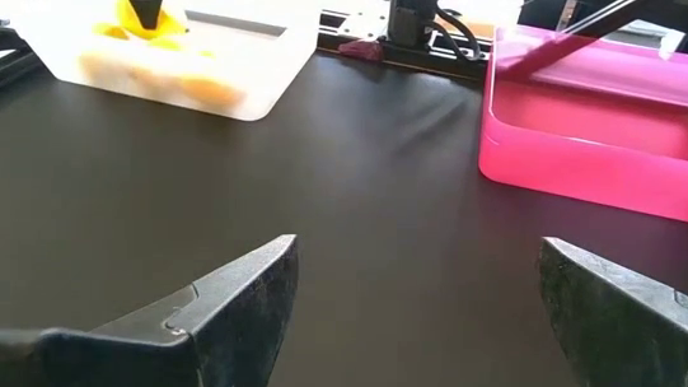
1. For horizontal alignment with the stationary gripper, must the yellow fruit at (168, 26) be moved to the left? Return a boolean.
False
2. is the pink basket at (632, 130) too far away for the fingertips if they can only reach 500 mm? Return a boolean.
False
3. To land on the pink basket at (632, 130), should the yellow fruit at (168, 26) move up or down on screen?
Down
